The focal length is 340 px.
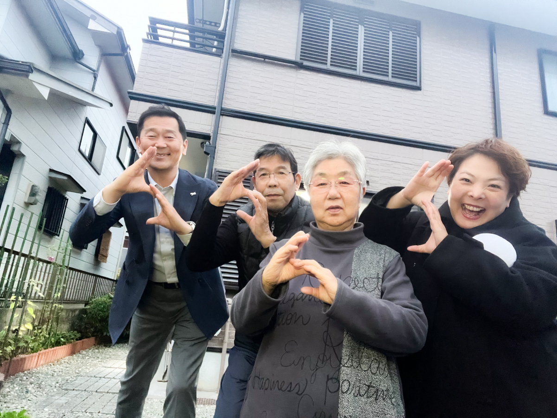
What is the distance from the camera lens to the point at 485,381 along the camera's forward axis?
3.48 ft

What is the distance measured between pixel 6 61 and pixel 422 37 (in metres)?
5.69

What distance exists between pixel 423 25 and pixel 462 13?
66 cm

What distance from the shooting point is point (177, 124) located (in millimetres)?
1991

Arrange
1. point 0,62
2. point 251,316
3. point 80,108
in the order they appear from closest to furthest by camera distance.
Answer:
point 251,316 < point 0,62 < point 80,108

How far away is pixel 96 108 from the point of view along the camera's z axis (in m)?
6.33

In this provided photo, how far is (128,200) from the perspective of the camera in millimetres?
1945

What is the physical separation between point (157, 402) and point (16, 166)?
3.22 meters

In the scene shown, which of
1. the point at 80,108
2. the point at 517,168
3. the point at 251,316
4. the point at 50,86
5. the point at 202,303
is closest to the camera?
the point at 251,316

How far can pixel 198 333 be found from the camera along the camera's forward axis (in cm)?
190

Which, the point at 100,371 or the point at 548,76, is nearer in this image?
the point at 100,371

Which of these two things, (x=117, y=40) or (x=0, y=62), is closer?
(x=0, y=62)

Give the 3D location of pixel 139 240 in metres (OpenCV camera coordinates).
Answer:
(-0.78, 0.18, 1.91)

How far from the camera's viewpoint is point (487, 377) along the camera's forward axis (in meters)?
1.06

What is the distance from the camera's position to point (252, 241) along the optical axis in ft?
5.57

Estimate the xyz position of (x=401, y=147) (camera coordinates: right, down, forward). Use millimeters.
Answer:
(1791, -889, 4915)

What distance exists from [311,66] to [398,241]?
411 centimetres

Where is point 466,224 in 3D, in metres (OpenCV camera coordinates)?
(0.73, 0.06, 1.31)

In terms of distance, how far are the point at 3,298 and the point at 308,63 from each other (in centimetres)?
466

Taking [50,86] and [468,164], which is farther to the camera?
[50,86]

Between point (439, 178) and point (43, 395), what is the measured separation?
3827 mm

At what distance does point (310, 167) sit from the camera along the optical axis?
4.46 ft

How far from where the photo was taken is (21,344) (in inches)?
142
